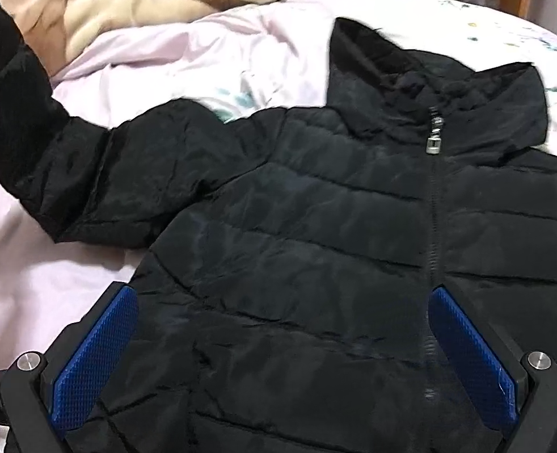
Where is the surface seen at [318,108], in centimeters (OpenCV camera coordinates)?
(4.8, -13.9, 39.6)

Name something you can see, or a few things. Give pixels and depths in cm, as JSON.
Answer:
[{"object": "black puffer jacket", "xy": [397, 250], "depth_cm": 27.2}, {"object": "pink bedsheet", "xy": [0, 278], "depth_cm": 28.4}]

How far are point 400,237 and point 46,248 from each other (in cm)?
34.9

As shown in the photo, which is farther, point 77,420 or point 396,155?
point 396,155

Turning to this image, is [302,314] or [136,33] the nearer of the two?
[302,314]

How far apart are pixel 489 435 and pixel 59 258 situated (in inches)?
15.40

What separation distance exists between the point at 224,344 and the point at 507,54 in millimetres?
814

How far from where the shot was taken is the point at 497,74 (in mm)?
371

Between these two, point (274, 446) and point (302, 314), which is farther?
point (302, 314)

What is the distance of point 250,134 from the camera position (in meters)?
0.357

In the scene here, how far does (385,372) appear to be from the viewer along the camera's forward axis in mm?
199

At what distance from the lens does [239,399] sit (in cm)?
18.7

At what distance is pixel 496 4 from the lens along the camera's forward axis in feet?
6.761

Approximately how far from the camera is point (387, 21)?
0.700 metres

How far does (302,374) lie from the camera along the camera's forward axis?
0.198 meters

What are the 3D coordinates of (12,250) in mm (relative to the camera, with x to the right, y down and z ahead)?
(-299, 36, 310)

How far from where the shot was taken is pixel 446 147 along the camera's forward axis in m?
0.345

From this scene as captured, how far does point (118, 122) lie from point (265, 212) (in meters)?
0.292
